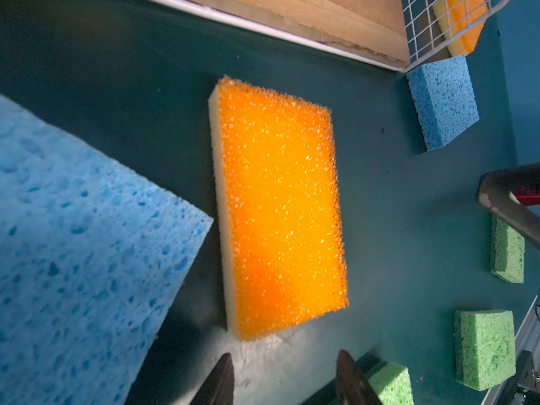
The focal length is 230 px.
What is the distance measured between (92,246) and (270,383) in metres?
0.109

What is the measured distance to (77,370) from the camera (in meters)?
0.079

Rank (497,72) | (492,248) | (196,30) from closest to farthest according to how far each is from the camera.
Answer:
(196,30)
(492,248)
(497,72)

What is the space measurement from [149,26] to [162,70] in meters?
0.019

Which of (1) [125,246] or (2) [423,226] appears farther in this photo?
(2) [423,226]

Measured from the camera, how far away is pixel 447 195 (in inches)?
10.28

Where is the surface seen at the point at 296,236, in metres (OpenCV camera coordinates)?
(0.014, 0.018, 0.123)

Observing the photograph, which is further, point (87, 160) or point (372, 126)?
point (372, 126)

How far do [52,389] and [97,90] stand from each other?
4.13 inches

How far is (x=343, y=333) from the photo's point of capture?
0.155 metres

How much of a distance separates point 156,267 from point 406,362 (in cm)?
21.6

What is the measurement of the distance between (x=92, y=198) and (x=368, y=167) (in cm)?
18.1

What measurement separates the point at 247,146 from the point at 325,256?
0.070 metres

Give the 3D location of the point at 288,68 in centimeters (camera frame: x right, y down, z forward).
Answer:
(1.3, -8.1, 16.3)

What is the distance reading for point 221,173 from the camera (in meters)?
0.115

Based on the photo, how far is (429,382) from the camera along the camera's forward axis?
0.656ft

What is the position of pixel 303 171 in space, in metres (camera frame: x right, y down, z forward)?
(0.019, -0.015, 0.131)

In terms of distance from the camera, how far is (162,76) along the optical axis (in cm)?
12.2

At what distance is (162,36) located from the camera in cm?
12.6

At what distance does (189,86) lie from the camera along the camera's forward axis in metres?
0.128

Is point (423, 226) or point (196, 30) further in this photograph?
point (423, 226)

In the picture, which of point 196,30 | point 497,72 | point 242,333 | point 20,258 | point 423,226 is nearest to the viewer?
point 20,258

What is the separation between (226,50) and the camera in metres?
0.142
